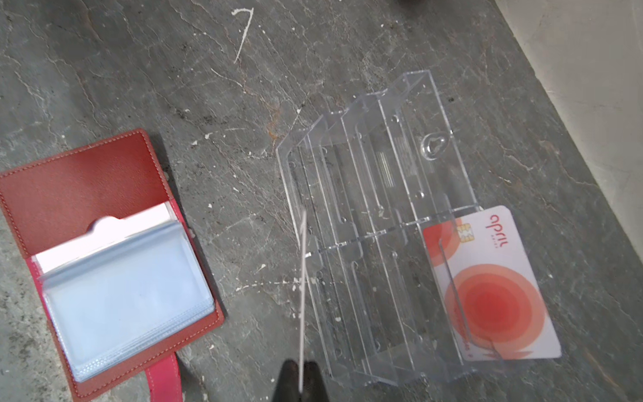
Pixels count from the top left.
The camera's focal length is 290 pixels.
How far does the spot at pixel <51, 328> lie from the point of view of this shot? 18.2 centimeters.
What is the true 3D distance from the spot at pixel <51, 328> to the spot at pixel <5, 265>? 5.3 centimeters.
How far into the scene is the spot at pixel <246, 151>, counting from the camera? 26.5 centimeters.
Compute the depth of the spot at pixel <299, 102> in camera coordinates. 29.8 centimeters.
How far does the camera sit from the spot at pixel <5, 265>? 18.5 centimeters.
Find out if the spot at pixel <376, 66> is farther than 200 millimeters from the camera Yes.
